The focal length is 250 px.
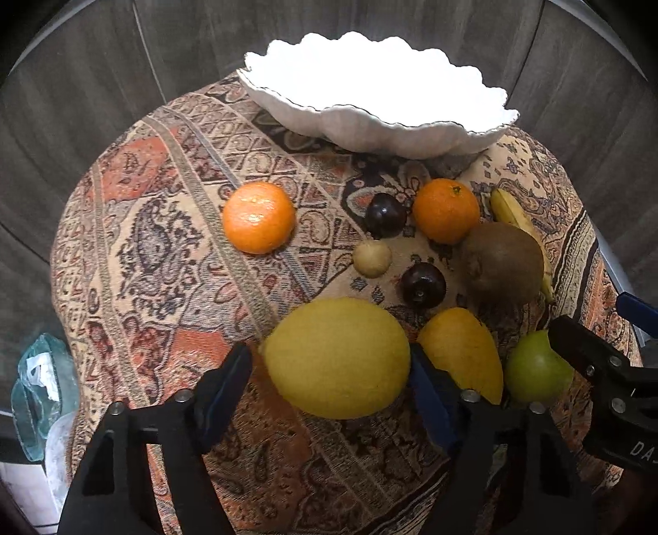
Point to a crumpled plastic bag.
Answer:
(37,391)

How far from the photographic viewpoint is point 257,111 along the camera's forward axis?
232 millimetres

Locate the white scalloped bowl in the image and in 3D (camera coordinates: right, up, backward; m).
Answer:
(411, 136), at (0.055, 0.091, -0.137)

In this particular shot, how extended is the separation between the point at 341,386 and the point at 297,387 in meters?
0.02

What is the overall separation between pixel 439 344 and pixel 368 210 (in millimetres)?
93

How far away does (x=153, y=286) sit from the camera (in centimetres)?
14.4

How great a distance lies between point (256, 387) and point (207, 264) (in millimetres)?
85

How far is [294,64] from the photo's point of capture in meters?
0.23

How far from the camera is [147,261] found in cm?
15.2

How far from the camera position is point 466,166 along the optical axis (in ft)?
0.66

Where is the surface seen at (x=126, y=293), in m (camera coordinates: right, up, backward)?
(-0.144, -0.010, -0.141)

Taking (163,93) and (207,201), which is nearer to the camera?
(207,201)

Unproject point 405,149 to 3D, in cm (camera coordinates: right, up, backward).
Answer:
(5.6, 9.2, -15.7)

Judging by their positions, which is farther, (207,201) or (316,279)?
(207,201)

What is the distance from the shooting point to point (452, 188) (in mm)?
139

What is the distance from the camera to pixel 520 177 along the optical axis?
0.20 metres

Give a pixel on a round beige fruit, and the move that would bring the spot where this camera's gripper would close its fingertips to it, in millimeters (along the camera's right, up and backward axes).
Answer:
(372, 258), offset (26, 46, -11)

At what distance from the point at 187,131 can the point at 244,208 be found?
0.19m

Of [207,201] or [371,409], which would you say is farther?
[207,201]

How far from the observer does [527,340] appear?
0.350 ft

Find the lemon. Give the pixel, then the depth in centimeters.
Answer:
(337, 356), 8.7 centimeters

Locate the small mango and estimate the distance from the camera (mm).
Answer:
(463, 352), 100 mm
